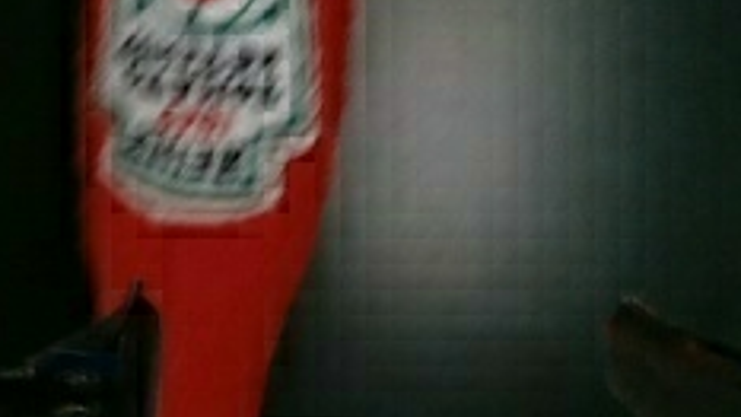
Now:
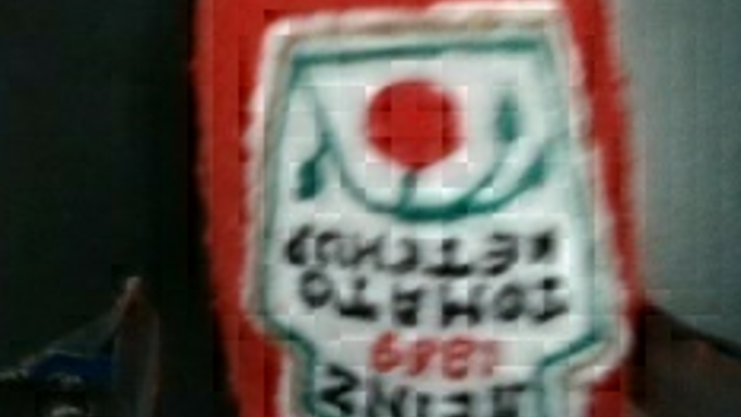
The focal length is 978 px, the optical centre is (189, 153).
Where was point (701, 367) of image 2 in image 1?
on the gripper
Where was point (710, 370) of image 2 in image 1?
on the gripper
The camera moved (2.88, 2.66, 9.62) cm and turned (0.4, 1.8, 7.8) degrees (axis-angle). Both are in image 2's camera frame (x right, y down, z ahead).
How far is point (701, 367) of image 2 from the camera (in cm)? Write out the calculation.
Match in image 1: it moves with the camera, so can't triangulate
Depth by eye ≈ 14.4 cm
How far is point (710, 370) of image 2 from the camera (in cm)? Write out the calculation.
Match in image 1: it moves with the camera, so can't triangulate
Depth by eye ≈ 14.2 cm
